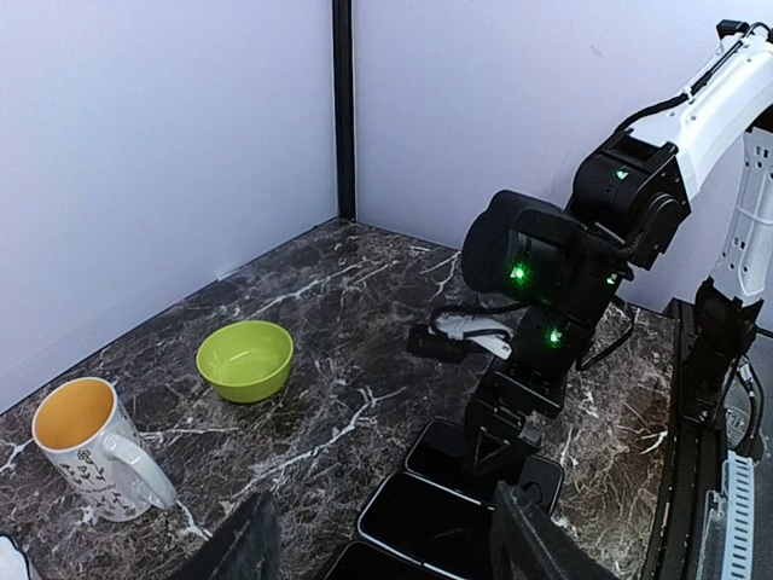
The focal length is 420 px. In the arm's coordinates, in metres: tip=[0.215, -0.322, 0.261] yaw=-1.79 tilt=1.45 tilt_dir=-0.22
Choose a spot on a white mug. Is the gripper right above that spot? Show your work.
White mug: pixel (91, 451)
Going straight down, the gripper lands: below the image
Error right in the image ~ -0.226 m
Error up in the image ~ 0.099 m
Image right, in the arm's axes = (cos(yaw), sin(yaw)) = (cos(-1.79), sin(-1.79)) = (-0.217, -0.976)
Image up, in the arm's axes = (-sin(yaw), cos(yaw)) = (0.976, -0.217)
Move = error right * image right + error up * image up = -0.226 * (-0.217, -0.976) + 0.099 * (0.976, -0.217) = (0.146, 0.199) m
New position = tip + move = (0.215, -0.322) + (0.146, 0.199) = (0.361, -0.123) m
Distance to move = sqrt(0.146**2 + 0.199**2) = 0.247 m
Lined up (within 0.02 m)? 0.247 >= 0.02, so no
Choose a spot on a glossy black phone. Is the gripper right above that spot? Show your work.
Glossy black phone: pixel (442, 451)
Going straight down, the gripper lands: below the image
Error right in the image ~ 0.059 m
Error up in the image ~ 0.196 m
Image right, in the arm's axes = (cos(yaw), sin(yaw)) = (cos(-1.79), sin(-1.79)) = (-0.217, -0.976)
Image up, in the arm's axes = (-sin(yaw), cos(yaw)) = (0.976, -0.217)
Move = error right * image right + error up * image up = 0.059 * (-0.217, -0.976) + 0.196 * (0.976, -0.217) = (0.178, -0.100) m
New position = tip + move = (0.215, -0.322) + (0.178, -0.100) = (0.393, -0.422) m
Distance to move = sqrt(0.178**2 + (-0.100)**2) = 0.204 m
Lined up (within 0.02 m)? 0.204 >= 0.02, so no
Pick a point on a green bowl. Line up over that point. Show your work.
Green bowl: pixel (245, 359)
Going straight down, the gripper lands: below the image
Error right in the image ~ -0.168 m
Error up in the image ~ 0.324 m
Image right, in the arm's axes = (cos(yaw), sin(yaw)) = (cos(-1.79), sin(-1.79)) = (-0.217, -0.976)
Image up, in the arm's axes = (-sin(yaw), cos(yaw)) = (0.976, -0.217)
Move = error right * image right + error up * image up = -0.168 * (-0.217, -0.976) + 0.324 * (0.976, -0.217) = (0.353, 0.094) m
New position = tip + move = (0.215, -0.322) + (0.353, 0.094) = (0.568, -0.228) m
Distance to move = sqrt(0.353**2 + 0.094**2) = 0.365 m
Already lined up (within 0.02 m)? 0.365 >= 0.02, so no
